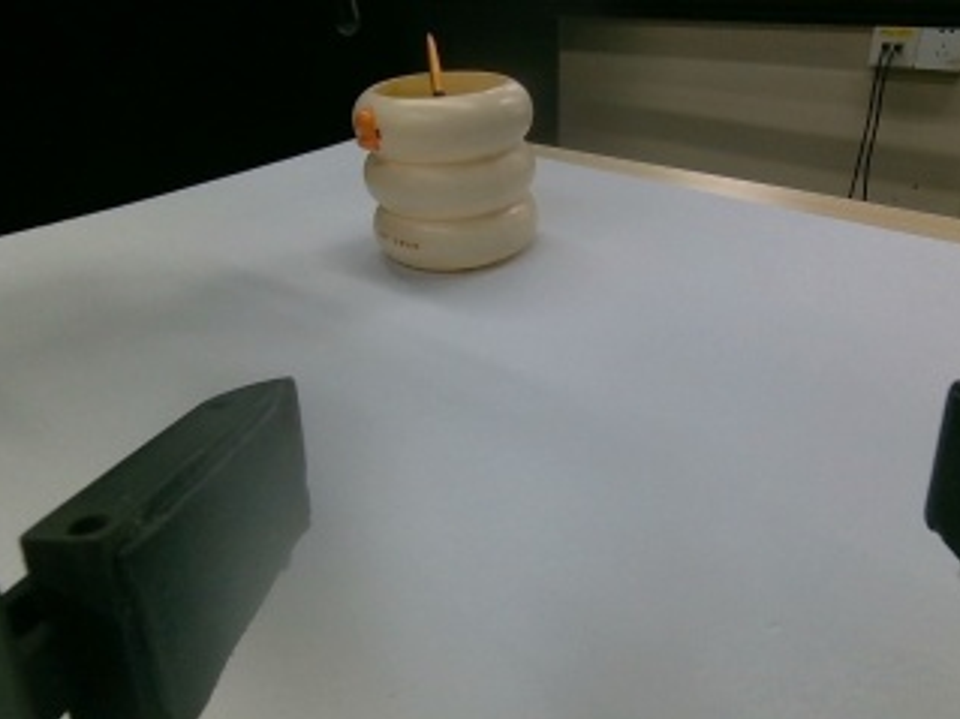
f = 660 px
Exceeds 50 millimetres in width: the cup? (yes/no)
Yes
Along the viewing direction, how far away is the cup? Roughly is fine.
Approx. 355 millimetres
